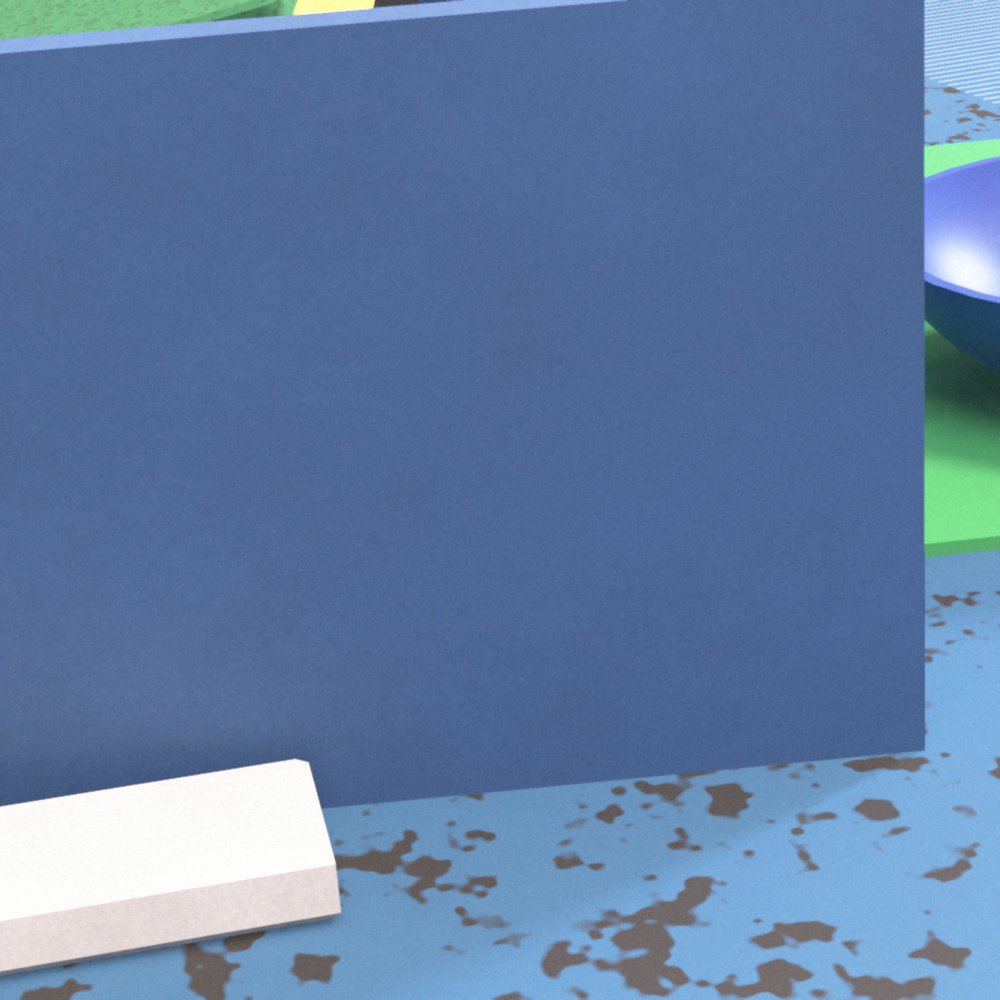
From the camera's point of view, is the surface at column 436, row 266 more than 30 inches away? True or false?
false
i need the depth for the surface at column 547, row 760
Use inches.
14.3
In the actual world, the surface at column 28, row 63 is how far from the surface at column 742, row 244 in inches?
4.0
From the camera, how far is the surface at column 204, row 26 in inches?
12.7
If I'm looking through this camera, how far away is the surface at column 440, row 471 in inches?
13.5
In this picture, how far from the camera is the surface at column 28, row 63 in inches?
12.4
In three-dimensional space, how far apart are the surface at column 440, row 471 and the surface at column 547, row 760 in inches?
2.0
